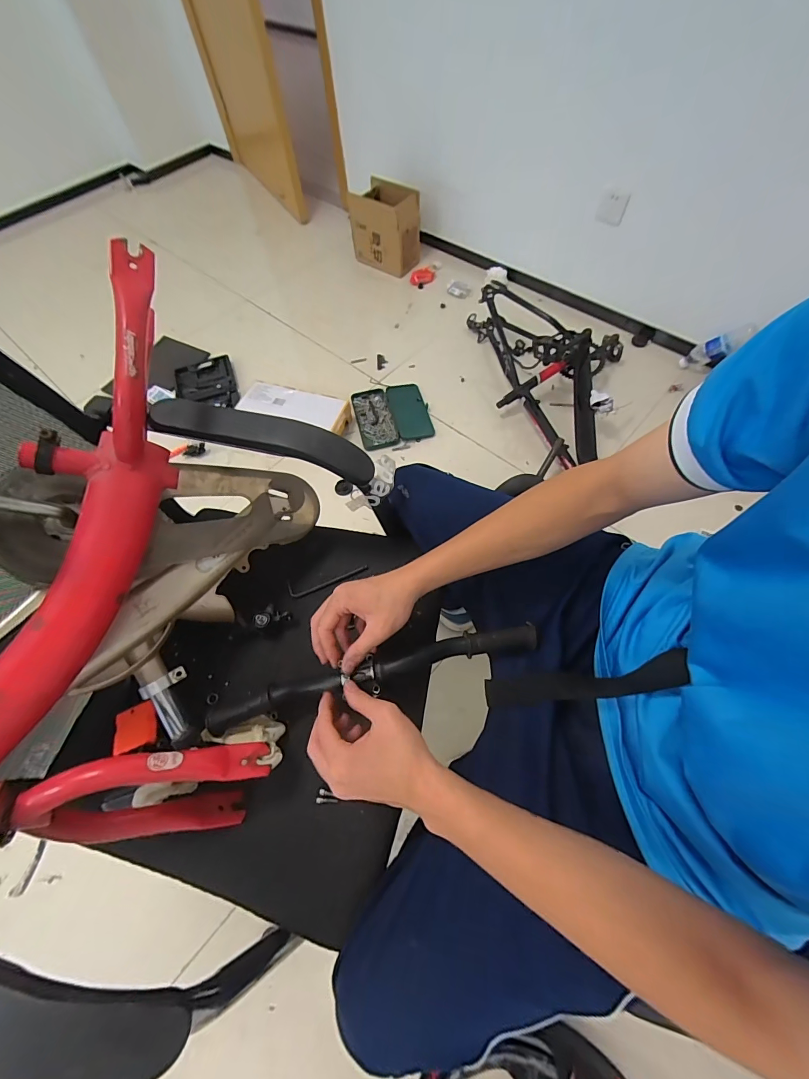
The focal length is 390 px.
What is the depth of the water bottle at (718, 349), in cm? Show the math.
Endpoints: (679, 366), (757, 328)
Real size ≈ 29.6 cm
Size in pixels = sqrt((757 - 679)^2 + (366 - 328)^2) = 87 px
Depth = focal length * real size / size in pixels = 390 * 29.6 / 87 = 132.7 cm
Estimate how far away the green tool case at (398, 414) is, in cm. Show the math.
Endpoints: (356, 423), (427, 407)
Real size ≈ 24.9 cm
Size in pixels = sqrt((427 - 356)^2 + (423 - 407)^2) = 73 px
Depth = focal length * real size / size in pixels = 390 * 24.9 / 73 = 133.0 cm
